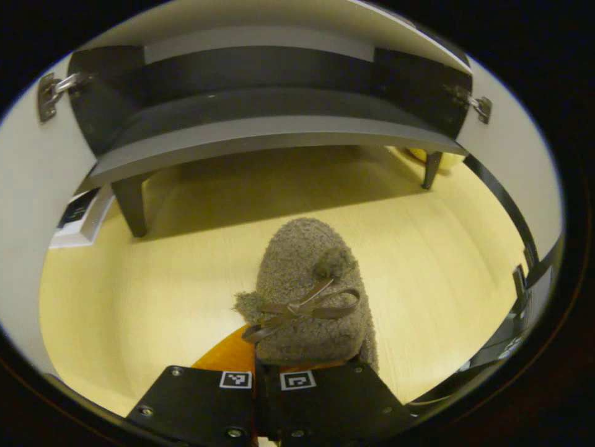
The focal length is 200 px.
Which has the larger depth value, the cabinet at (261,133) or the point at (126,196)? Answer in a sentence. Between the cabinet at (261,133) and the point at (126,196), the one lying at greater depth is the point at (126,196).
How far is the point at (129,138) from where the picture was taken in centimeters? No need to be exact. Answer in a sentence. The estimated depth of the point at (129,138) from the camera is 12 centimetres.
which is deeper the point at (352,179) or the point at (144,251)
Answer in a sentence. Of the point at (352,179) and the point at (144,251), the camera is farther from the point at (352,179).
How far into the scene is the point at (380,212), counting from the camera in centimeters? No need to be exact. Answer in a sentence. The distance from the camera to the point at (380,212) is 24 centimetres.
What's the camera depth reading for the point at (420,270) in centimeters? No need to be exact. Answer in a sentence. The camera is separated from the point at (420,270) by 19 centimetres.
